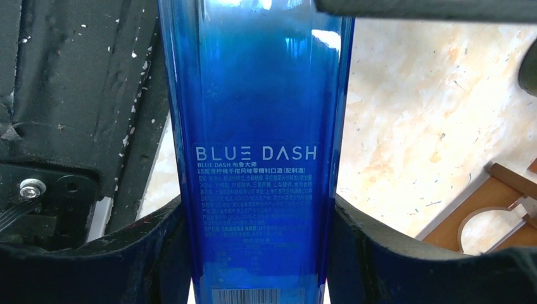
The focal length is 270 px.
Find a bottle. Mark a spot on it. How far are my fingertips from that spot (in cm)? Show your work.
Where the fingertips would meet: pixel (261, 191), depth ≈ 14.9 cm
Bottle: pixel (258, 53), depth ≈ 8.2 cm
Forward = object depth − fingertip depth = 8.2 − 14.9 = -6.7 cm
Right of the fingertips ≈ 0.1 cm
Down from the fingertips ≈ -5.1 cm
Total distance = √(forward² + right² + down²) = √((-6.7)² + 0.1² + (-5.1)²) = 8.4 cm
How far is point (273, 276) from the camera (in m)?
0.12
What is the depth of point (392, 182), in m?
0.30
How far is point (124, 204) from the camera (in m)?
0.21
